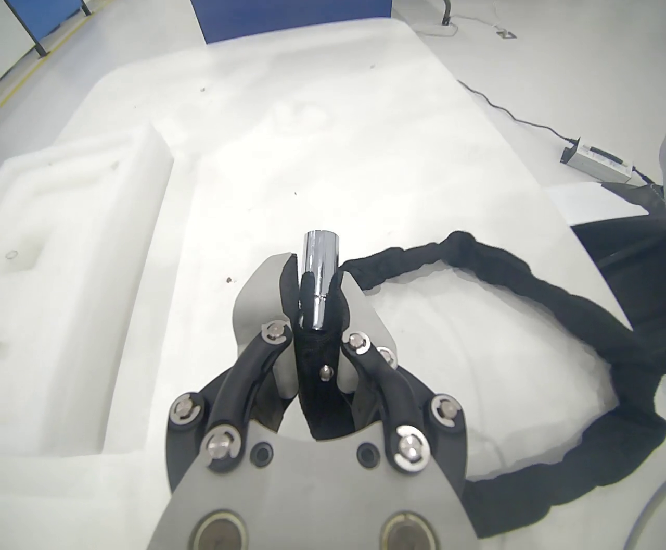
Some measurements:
What is the distance between the camera and the lock at pixel <321, 250>?
5 inches
how far away is pixel <537, 427> from the camera in this shot
5 inches
How much depth separates pixel <515, 206> from pixel <111, 99>?
7 inches
Between pixel <141, 200> and pixel <91, 509>, which is nearer the lens?
pixel <91, 509>
Report the depth value at pixel <109, 503>.
5 inches
